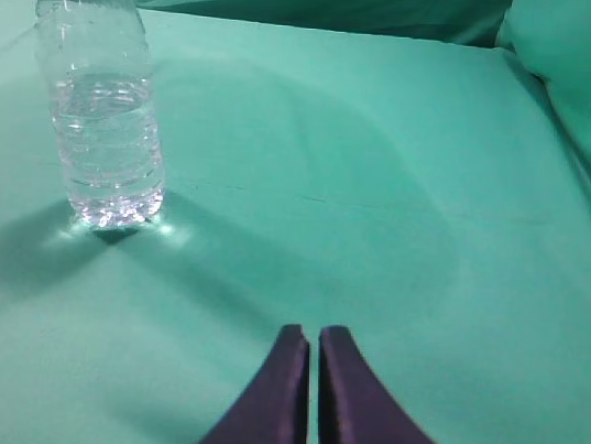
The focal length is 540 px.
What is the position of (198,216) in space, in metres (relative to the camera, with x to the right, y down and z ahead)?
(-0.064, -0.004, 0.359)

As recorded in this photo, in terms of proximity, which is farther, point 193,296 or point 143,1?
point 143,1

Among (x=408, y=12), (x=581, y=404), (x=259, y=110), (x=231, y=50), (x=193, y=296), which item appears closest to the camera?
(x=581, y=404)

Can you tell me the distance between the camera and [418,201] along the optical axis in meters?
0.37

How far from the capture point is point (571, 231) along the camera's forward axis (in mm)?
347

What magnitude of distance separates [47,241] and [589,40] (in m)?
0.42

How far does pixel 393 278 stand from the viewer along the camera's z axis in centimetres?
31.4

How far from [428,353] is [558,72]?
31.2 centimetres

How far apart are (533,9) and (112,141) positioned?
1.364ft

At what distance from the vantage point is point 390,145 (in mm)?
429

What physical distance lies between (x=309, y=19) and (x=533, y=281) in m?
0.49

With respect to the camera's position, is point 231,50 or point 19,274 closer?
point 19,274

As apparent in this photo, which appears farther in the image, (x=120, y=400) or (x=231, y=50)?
(x=231, y=50)

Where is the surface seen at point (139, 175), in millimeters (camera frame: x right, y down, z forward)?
(-97, -29, 339)

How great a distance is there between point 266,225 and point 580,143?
0.26 metres

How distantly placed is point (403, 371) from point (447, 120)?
0.871 ft

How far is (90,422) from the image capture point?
246 mm

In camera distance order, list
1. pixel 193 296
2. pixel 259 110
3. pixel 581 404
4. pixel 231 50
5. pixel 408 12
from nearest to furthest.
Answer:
1. pixel 581 404
2. pixel 193 296
3. pixel 259 110
4. pixel 231 50
5. pixel 408 12

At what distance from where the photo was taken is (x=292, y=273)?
12.50 inches

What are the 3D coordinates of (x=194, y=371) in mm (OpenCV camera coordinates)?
(-49, 72, 266)

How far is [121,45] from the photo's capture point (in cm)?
28.6

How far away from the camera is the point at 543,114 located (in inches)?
18.56

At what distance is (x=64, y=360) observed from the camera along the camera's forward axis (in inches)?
10.70
